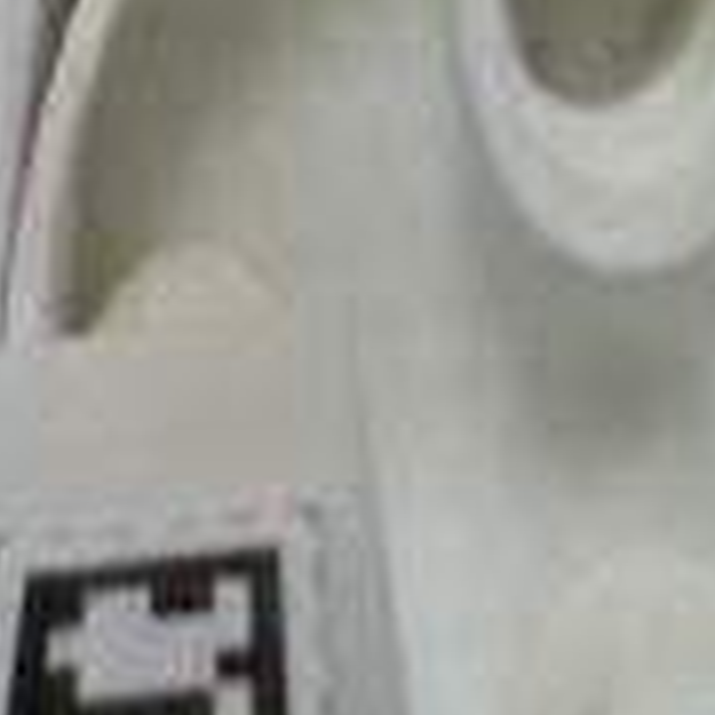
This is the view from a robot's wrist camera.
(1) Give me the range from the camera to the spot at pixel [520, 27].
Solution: 14.4 cm
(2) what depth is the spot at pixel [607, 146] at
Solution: 13.6 cm
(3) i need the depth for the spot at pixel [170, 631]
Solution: 9.2 cm
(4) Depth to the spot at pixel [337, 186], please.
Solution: 14.6 cm
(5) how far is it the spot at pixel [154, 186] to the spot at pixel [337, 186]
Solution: 2.1 cm
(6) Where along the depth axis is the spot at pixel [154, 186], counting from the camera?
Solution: 14.4 cm
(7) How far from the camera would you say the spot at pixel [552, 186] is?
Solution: 12.7 cm
